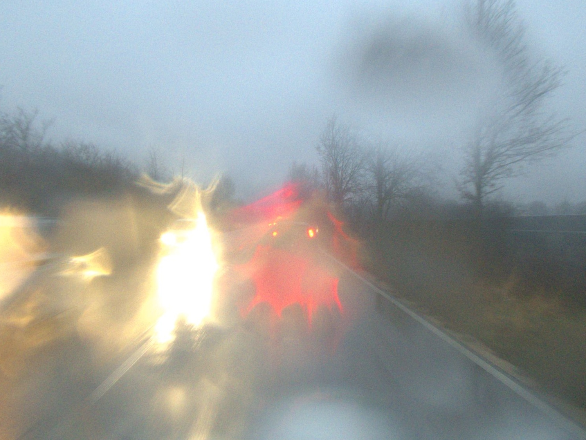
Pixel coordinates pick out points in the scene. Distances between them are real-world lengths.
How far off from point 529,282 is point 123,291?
9.54 metres

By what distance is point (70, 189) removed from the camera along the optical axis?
31.2 m

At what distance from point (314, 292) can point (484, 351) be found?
38.6ft

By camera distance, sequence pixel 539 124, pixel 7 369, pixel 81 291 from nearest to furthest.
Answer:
pixel 7 369 → pixel 81 291 → pixel 539 124

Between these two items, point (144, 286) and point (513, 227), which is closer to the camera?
point (144, 286)

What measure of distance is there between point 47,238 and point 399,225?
25054mm

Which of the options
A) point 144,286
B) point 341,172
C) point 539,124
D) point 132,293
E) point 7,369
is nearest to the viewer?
point 7,369

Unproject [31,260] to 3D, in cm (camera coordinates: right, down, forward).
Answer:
(-328, 49, 796)

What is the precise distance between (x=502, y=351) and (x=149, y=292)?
7.55 meters

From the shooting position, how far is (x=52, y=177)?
27830 mm

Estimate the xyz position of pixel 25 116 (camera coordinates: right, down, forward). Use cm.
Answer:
(-1364, -502, 3224)

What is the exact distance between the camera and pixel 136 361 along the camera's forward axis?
22.4 ft

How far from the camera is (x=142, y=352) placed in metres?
7.29

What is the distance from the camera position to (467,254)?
20902mm

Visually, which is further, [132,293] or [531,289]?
[531,289]

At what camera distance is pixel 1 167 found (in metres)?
22.6

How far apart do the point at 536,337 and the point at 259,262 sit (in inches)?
469

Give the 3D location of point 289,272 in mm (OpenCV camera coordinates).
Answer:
(-117, 1500, 19177)

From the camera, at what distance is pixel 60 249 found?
867 cm

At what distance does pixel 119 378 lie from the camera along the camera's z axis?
6251 mm

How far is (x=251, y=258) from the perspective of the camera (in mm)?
19322

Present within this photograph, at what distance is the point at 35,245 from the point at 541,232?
1375 centimetres

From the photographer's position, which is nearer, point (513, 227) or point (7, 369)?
point (7, 369)
